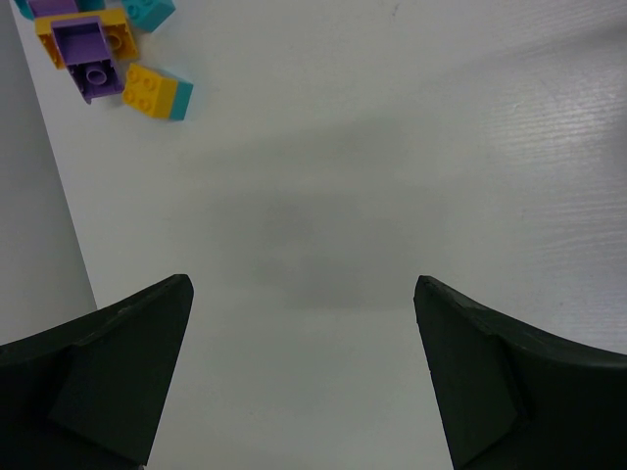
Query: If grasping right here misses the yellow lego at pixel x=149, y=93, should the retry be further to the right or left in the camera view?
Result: Left
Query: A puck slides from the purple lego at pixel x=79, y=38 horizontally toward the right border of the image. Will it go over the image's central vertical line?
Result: Yes
